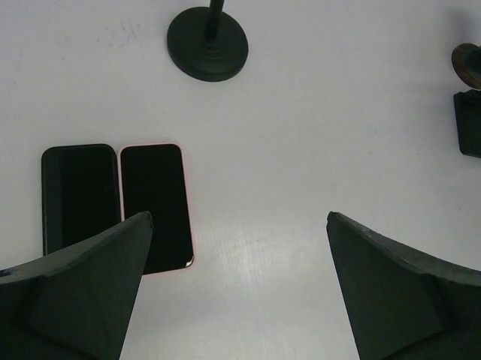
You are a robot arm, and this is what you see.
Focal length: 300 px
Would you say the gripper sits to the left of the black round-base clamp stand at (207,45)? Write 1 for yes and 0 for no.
0
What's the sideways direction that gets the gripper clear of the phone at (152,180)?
Right.
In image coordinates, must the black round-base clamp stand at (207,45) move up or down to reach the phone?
Down.
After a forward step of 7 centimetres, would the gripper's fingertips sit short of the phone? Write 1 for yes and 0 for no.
1
